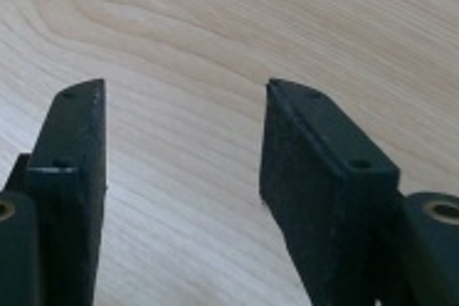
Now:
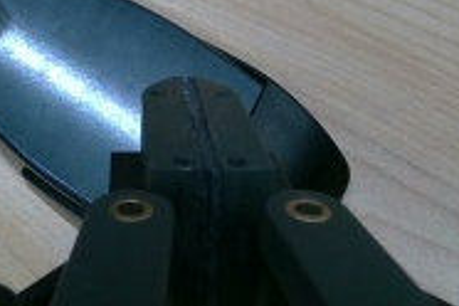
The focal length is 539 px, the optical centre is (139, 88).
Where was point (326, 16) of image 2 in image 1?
[170, 271]
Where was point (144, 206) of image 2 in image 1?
on the gripper
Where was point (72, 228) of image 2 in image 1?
out of view
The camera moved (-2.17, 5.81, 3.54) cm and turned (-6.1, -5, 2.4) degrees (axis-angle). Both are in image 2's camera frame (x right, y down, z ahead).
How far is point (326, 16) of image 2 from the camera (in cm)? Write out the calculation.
Same point in image 1: (170, 271)
Lens distortion: small
With the camera's turn undone = (170, 271) rotated by (6.1, 5, -2.4) degrees = (222, 208)
Shift in y = 208 - 16 = 192 px
Pixels from centre = 208 - 88 = 120 px
Depth = (focal length * move down - pixels from centre * move ahead) / shift = (539 * 5.81 - 120 * 3.54) / 192 = (3131.59 - 424.8) / 192 = 2706.79 / 192 = 14.1 cm
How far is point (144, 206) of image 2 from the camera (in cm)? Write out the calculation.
Same point in image 1: it moves with the camera, so can't triangulate
Depth: about 6.8 cm
